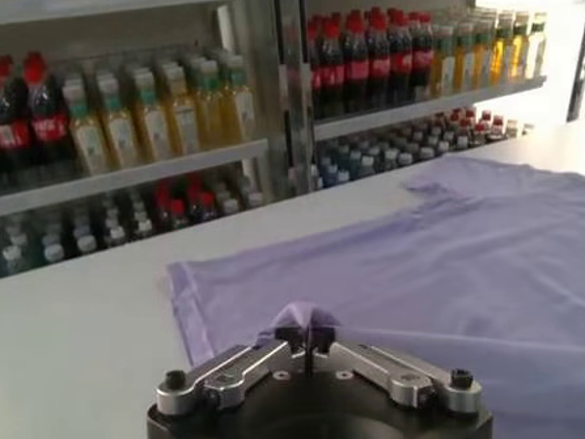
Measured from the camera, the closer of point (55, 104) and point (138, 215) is point (55, 104).
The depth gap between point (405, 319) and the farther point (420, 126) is 1143 millimeters.
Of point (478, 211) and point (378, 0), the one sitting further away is point (378, 0).
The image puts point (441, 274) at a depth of 413 millimeters.
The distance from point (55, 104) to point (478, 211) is 826 millimeters.
